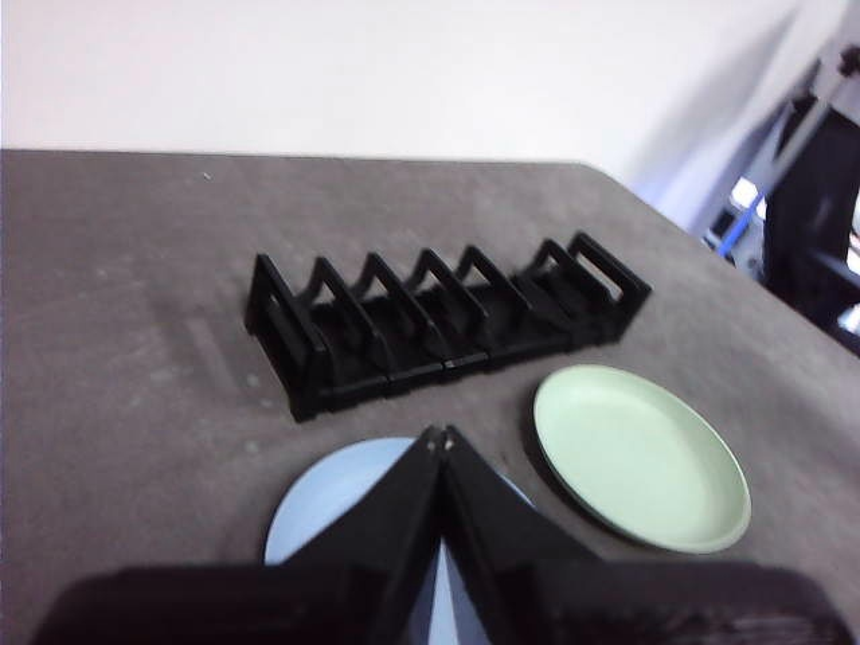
[request] How far is the black rack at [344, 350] laterally from where the fingertips are? Reply in plain English.
[reply] My estimate is 80 millimeters to the left.
[request] How far should the end effector advance along its axis to be level with the black rack? Reply in plain English.
[reply] The black rack is 352 millimeters ahead.
